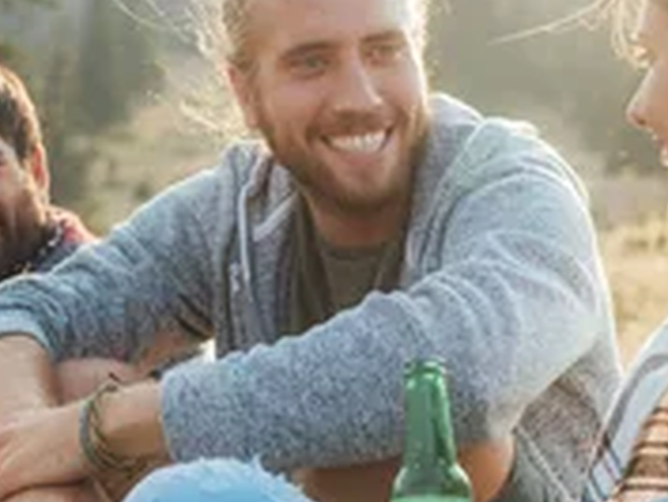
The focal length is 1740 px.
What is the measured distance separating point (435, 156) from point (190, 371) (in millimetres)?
913

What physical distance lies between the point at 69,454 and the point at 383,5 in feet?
4.22

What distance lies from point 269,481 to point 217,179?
1479 mm

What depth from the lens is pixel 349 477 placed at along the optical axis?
3.31 metres

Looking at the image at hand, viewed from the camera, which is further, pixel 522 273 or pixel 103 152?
pixel 103 152

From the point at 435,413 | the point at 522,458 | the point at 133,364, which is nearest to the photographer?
the point at 435,413

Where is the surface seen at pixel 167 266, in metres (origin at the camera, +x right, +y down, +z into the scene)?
(-0.39, 0.04, 4.14)

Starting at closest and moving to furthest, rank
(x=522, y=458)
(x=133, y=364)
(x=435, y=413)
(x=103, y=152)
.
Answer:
(x=435, y=413)
(x=522, y=458)
(x=133, y=364)
(x=103, y=152)

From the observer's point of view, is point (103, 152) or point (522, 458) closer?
point (522, 458)

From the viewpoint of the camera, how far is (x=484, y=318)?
10.4 feet

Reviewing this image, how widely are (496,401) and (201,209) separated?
1238 mm

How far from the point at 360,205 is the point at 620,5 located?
0.82 metres

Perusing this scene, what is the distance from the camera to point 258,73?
3.94 m

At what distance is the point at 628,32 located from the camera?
10.9 feet

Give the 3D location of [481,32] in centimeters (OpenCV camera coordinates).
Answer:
(503, -748, 5925)

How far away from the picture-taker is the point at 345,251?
3.96m

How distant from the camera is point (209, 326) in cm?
429

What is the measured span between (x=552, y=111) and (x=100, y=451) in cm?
5994

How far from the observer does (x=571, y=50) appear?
5962 centimetres

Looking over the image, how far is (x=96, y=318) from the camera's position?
13.1ft

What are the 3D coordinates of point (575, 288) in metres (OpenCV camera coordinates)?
(0.48, 0.07, 3.43)

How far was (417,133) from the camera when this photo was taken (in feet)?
12.7
